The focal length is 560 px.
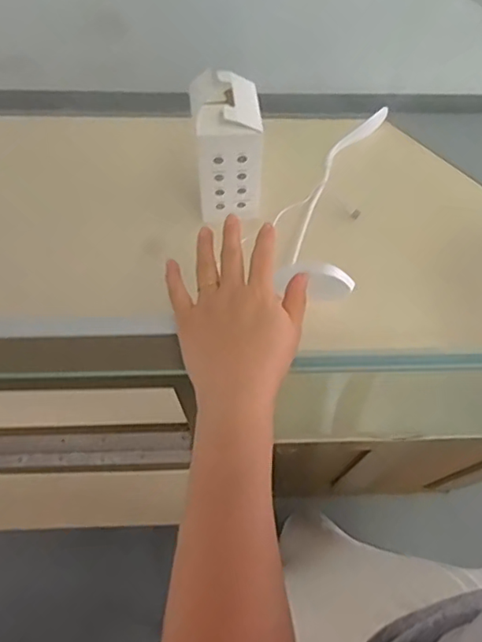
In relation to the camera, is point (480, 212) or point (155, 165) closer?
point (480, 212)

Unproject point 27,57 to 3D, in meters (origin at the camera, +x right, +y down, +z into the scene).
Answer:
(-0.439, -0.545, 1.155)

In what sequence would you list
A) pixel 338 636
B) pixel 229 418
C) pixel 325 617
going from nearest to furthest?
pixel 229 418 < pixel 338 636 < pixel 325 617

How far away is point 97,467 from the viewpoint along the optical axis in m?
0.725

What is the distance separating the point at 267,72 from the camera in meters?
1.113

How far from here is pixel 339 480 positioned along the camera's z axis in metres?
1.187

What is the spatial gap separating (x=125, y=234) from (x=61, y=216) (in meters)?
0.123

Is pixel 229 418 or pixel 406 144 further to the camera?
pixel 406 144

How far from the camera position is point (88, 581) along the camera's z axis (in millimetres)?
1510

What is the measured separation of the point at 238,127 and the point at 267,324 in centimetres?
33.2

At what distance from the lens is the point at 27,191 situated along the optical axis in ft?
3.445

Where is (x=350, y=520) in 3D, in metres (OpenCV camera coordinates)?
(0.239, 0.430, 1.242)

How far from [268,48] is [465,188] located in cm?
47.8

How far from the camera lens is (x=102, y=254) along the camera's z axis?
111.3cm

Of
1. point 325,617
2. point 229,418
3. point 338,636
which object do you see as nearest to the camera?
point 229,418

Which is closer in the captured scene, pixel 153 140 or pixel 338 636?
pixel 338 636

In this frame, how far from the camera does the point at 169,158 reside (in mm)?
1065

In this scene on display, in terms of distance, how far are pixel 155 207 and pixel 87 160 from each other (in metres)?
0.151

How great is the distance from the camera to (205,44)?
1.085 meters

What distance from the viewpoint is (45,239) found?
107.4cm

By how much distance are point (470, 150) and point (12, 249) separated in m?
0.814

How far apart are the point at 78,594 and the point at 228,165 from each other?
48.32 inches

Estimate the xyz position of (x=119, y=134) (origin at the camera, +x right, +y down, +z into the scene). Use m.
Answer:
(-0.226, -0.349, 1.043)
